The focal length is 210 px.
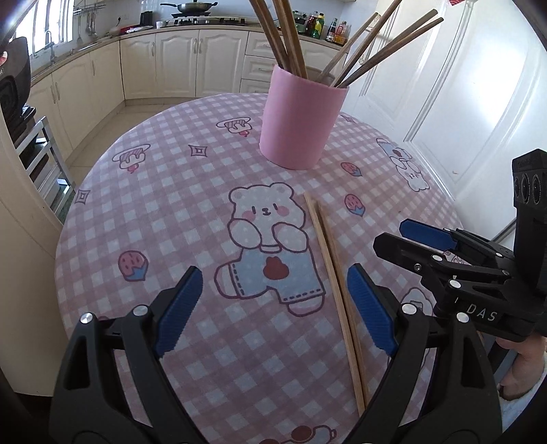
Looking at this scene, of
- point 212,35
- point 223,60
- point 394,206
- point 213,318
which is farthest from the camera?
point 223,60

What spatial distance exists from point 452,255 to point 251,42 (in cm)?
176.9

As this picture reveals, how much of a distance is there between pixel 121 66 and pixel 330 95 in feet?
7.112

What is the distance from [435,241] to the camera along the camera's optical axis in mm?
148

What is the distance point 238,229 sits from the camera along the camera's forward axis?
0.180 metres

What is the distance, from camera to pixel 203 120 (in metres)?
0.278

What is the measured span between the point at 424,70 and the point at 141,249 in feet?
2.322

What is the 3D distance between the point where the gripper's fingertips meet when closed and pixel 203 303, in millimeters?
60

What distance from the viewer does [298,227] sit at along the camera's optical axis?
0.193 m

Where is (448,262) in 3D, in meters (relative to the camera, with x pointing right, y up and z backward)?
(0.099, -0.030, -0.088)

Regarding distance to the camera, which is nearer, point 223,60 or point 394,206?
point 394,206

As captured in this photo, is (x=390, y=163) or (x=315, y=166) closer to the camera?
(x=315, y=166)

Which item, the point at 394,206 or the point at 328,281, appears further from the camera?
the point at 394,206

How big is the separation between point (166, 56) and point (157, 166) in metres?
1.807

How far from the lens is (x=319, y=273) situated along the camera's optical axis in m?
0.168

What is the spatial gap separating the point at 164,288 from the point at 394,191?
29.2cm

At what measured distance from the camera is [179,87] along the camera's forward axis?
4.956 feet

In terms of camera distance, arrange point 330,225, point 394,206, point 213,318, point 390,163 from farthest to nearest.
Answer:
point 390,163, point 394,206, point 330,225, point 213,318

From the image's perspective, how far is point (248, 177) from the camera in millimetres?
220

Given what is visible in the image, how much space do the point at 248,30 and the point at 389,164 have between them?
160.2 cm

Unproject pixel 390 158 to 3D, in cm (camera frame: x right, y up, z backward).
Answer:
(19.8, 9.0, -31.8)

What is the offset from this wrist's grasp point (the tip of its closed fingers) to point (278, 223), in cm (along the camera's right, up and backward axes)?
(0.3, 2.3, -6.1)

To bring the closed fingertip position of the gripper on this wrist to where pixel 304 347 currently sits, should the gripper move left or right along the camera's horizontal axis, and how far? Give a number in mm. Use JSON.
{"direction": "right", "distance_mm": 21}

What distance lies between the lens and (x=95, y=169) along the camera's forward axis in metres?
0.184

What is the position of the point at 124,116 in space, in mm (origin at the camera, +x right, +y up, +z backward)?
(-1352, 840, -1397)

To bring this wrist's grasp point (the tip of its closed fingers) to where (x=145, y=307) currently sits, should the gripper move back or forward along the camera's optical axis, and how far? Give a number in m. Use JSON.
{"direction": "back", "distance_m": 0.062}

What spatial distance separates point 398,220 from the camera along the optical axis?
8.94 inches
